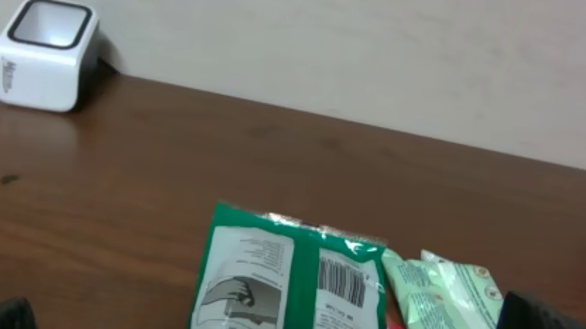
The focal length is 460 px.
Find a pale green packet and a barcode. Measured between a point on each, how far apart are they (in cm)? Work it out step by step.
Pale green packet: pixel (446, 291), depth ≈ 33.3 cm
Barcode: pixel (342, 283), depth ≈ 32.4 cm
Offset across the image ≈ 7.9 cm
Depth offset = 33.3 - 32.4 = 0.9 cm
Total distance = sqrt(offset across the image^2 + depth offset^2) = sqrt(7.9^2 + 0.9^2) = 8.0 cm
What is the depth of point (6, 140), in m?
0.429
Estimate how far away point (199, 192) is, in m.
0.420
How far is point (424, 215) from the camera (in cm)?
46.4
